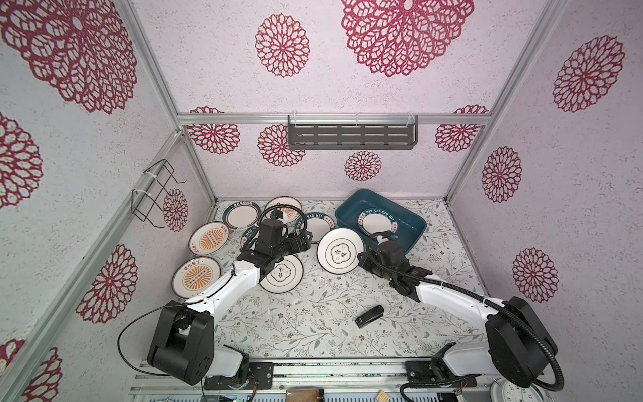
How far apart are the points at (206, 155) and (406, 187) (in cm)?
95.9
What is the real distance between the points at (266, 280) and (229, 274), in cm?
42.5
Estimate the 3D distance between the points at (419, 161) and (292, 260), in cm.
72.3
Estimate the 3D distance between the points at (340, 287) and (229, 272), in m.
0.496
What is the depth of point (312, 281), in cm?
96.2
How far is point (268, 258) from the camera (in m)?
0.639
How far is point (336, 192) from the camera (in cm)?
126.9
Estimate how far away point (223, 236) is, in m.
1.082
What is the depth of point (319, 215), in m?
1.165
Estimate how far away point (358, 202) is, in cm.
121.4
